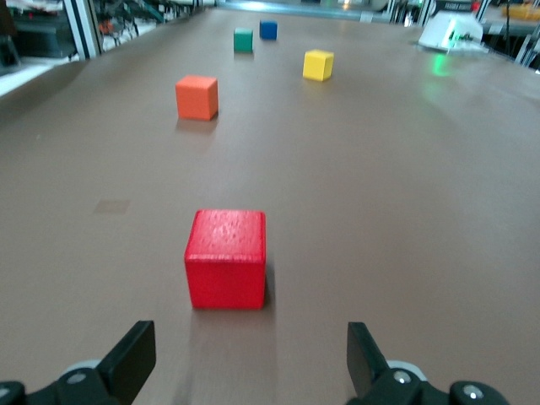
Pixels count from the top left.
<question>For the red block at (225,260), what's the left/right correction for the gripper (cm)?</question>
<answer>Left by 1.8 centimetres</answer>
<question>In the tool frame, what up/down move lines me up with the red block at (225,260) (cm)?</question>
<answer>Up by 2.7 centimetres</answer>
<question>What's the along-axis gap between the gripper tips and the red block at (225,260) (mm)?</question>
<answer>About 35 millimetres</answer>
